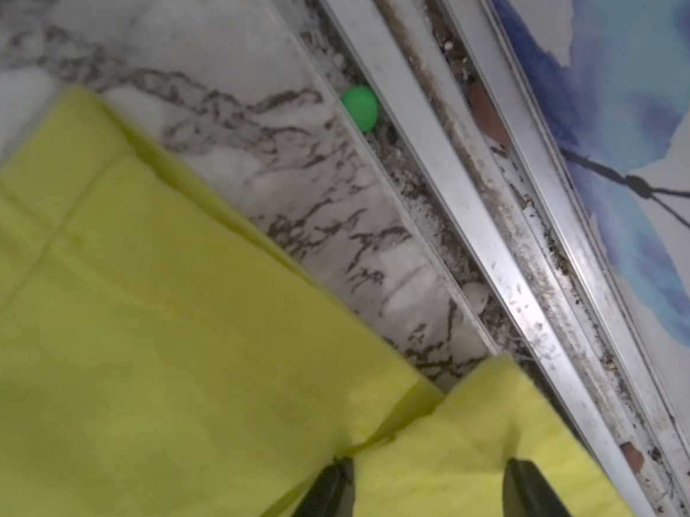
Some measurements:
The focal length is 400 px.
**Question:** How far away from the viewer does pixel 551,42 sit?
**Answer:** 4.2 in

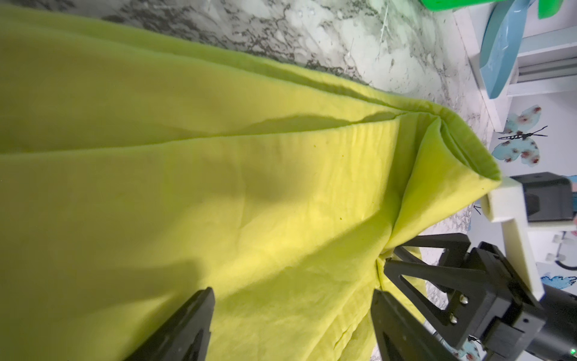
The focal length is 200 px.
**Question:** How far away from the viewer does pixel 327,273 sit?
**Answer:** 6.2 in

